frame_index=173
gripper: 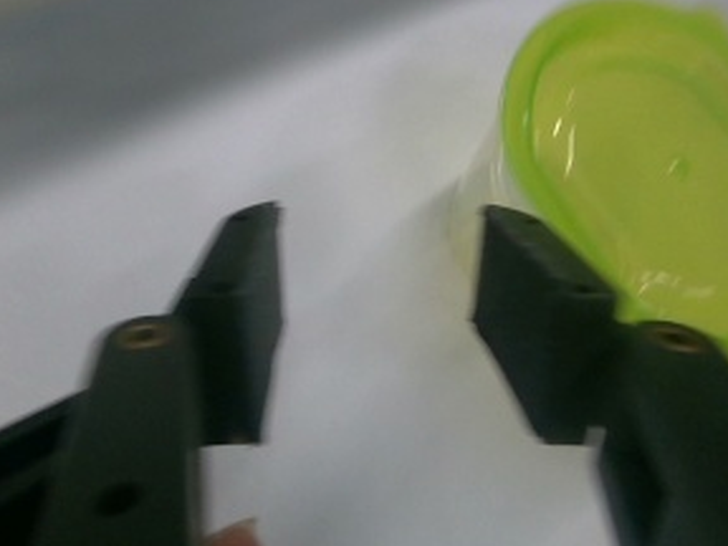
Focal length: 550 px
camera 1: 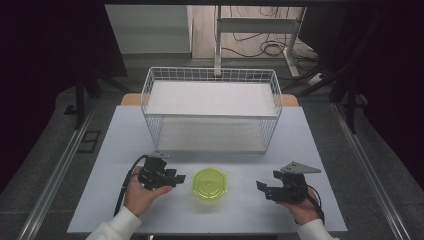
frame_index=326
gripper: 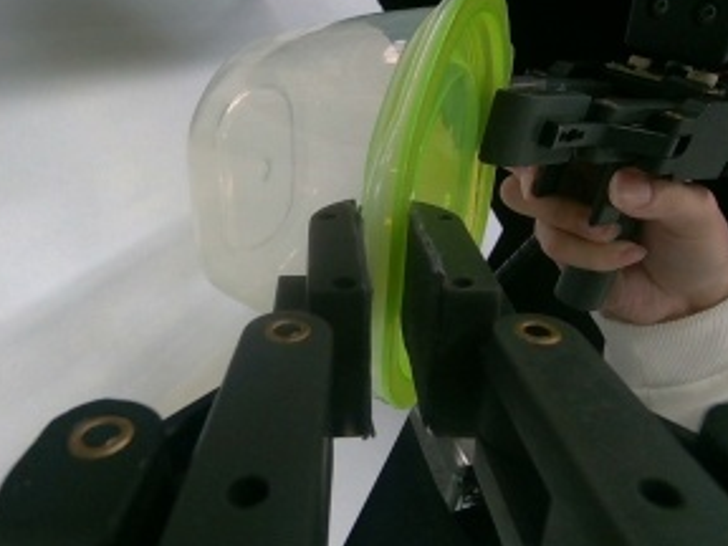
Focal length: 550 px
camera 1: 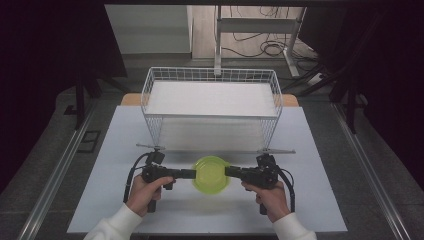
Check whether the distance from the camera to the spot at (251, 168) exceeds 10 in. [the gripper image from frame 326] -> no
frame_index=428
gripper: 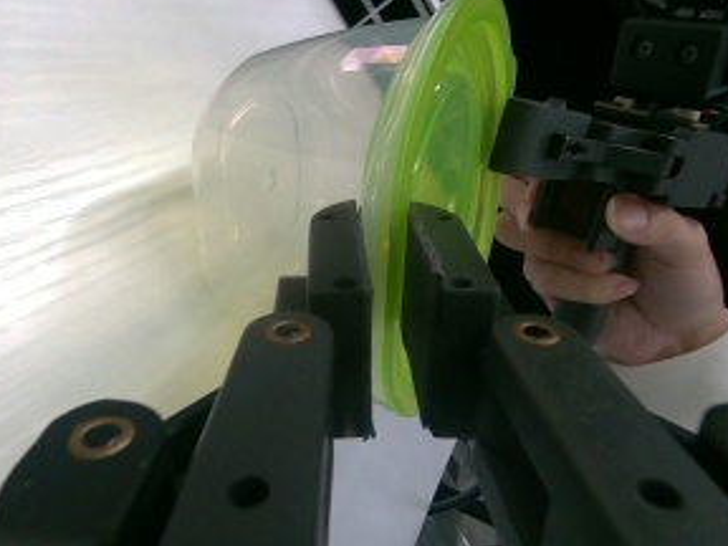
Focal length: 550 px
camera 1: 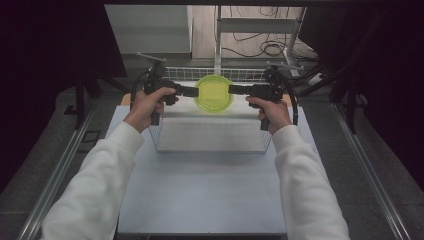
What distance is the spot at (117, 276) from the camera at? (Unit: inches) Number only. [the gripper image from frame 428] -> 13.7
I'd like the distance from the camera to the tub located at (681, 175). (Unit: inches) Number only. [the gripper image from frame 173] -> 6.2
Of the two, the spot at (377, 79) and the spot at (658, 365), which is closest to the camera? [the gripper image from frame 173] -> spot at (658, 365)
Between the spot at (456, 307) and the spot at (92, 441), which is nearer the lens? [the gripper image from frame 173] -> spot at (92, 441)
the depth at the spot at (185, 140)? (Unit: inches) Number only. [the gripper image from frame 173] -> 6.5
